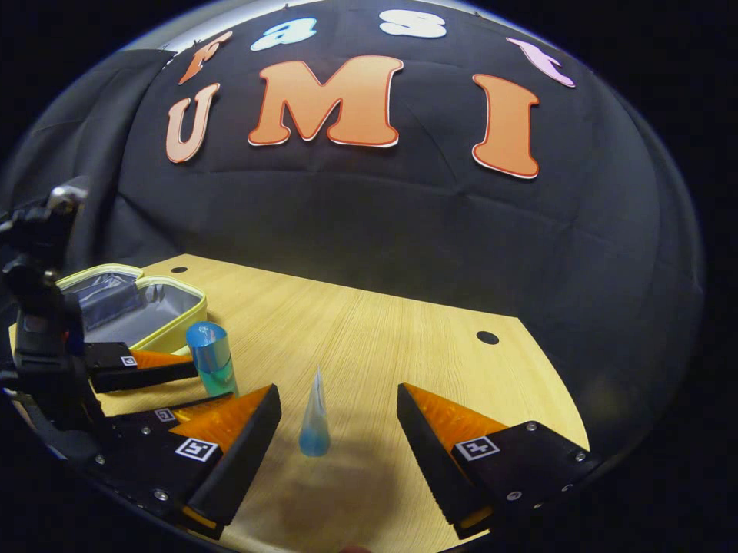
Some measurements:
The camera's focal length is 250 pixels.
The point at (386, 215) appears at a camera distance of 52.7 cm.
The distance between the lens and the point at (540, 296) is 52.2 cm.
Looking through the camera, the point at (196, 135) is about 50.1 cm away.
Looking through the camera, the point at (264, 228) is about 60.3 cm away.
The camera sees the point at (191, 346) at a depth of 16.2 cm.
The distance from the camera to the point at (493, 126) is 38.0 cm.
